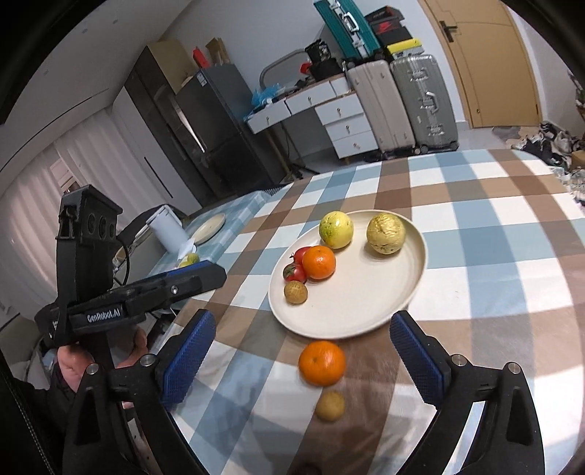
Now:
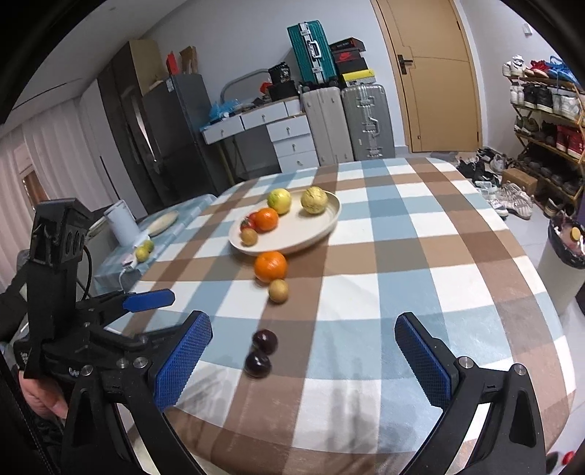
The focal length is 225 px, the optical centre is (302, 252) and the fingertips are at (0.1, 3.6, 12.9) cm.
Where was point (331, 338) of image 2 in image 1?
out of view
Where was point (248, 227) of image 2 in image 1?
[293, 278]
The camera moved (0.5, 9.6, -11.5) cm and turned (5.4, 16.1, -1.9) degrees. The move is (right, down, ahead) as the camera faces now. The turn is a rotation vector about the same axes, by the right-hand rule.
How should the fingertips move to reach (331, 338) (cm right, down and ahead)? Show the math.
Match in image 1: out of view, so can't triangulate
Estimated depth ≈ 20.1 cm
Right of the camera ≈ 2.7 cm
Down from the camera ≈ 8.1 cm
Offset = (right, down, depth) - fingertips = (2.7, 8.1, 20.1) - (0.1, 3.6, 12.9) = (2.6, 4.5, 7.2) cm
Between the fingers? no
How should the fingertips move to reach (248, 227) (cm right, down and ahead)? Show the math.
Match in image 1: (293, 278)
Lens distortion: small
With the camera's turn undone = (293, 278) rotated by (-5.4, -16.1, 1.9) degrees = (225, 301)
Shift in y = 301 - 227 = 74 px
Pixels from centre = 301 - 252 = 49 px
Depth = (focal length · move down - pixels from centre · move ahead) / shift = (225 · 9.6 - 49 · (-11.5)) / 74 = (2160 - (-563.5)) / 74 = 2723.5 / 74 = 36.8 cm
Right of the camera ≈ -9.1 cm
Down from the camera ≈ -4.3 cm
Offset = (right, down, depth) - fingertips = (-9.1, -4.3, 36.8) - (0.1, 3.6, 12.9) = (-9.2, -7.9, 23.9) cm
Between the fingers? no
